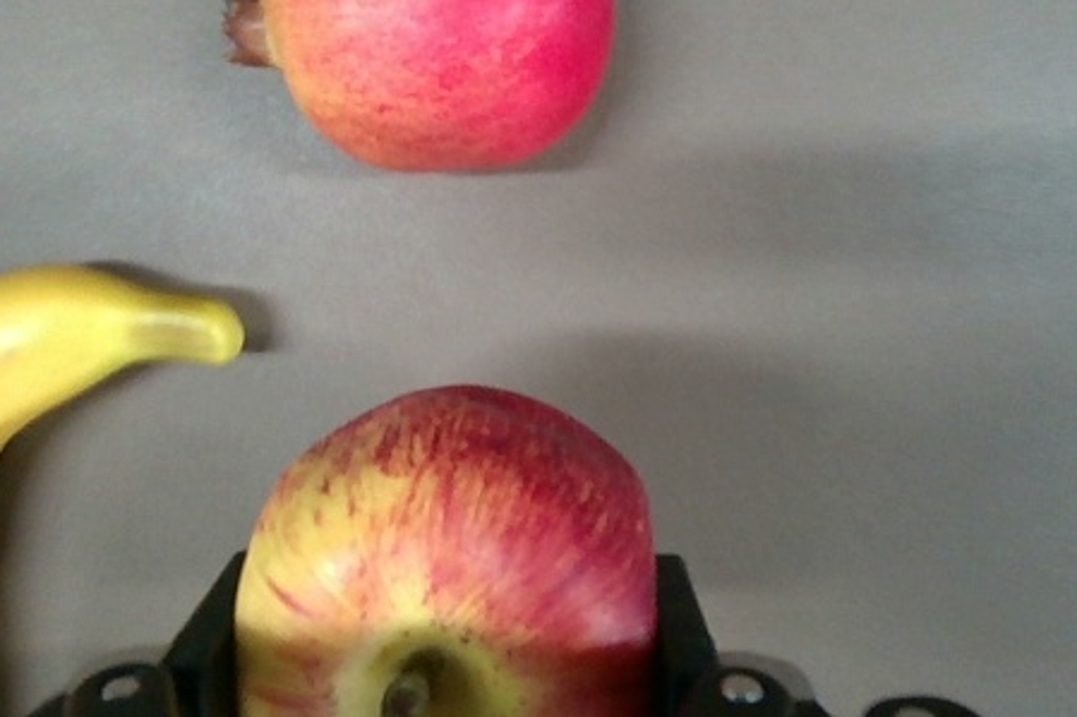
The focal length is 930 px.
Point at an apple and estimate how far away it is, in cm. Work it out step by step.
Position in the image: (444, 607)
Endpoints: (238, 613), (653, 613)
Size in the image = 653 - 238 = 415 px
True size ≈ 5.8 cm
Distance from the camera = focal length × true size / size in the image = 930 × 5.8 / 415 = 13.0 cm
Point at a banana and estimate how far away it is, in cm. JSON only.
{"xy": [22, 339], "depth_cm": 22.8}
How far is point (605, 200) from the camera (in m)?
0.249
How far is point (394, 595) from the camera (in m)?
0.122
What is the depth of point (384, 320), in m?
0.255
